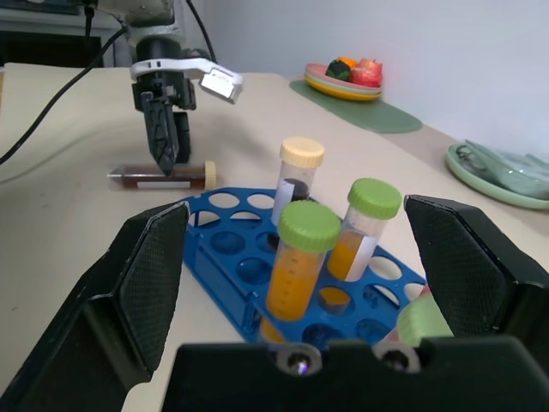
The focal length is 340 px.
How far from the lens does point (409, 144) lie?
633 millimetres

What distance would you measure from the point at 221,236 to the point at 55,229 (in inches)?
6.32

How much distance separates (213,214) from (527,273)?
0.265 meters

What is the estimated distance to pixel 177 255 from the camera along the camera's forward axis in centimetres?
9.1

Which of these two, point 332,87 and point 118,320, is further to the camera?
point 332,87

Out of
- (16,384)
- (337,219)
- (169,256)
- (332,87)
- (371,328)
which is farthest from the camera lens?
(332,87)

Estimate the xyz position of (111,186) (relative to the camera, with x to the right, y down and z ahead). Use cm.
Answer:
(-17.7, -2.3, 36.9)

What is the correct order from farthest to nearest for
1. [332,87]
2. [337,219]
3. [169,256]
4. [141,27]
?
[332,87], [141,27], [337,219], [169,256]

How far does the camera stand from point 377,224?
224mm

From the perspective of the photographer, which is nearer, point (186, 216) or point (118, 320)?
point (118, 320)

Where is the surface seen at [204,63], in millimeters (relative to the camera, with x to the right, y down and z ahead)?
(-70, -150, 348)

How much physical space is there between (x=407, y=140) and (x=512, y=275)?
64.9 centimetres

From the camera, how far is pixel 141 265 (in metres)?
0.069

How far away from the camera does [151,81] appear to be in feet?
1.124

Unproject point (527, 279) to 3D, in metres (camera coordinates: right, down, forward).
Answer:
(0.046, 0.013, 0.060)

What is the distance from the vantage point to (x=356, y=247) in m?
0.238

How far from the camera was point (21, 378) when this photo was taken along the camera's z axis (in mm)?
49

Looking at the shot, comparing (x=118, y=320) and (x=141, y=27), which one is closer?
(x=118, y=320)

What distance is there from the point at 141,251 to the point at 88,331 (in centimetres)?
1.7

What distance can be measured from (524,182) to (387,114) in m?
0.347

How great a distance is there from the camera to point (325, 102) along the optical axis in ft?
2.481

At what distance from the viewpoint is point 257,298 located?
0.748ft
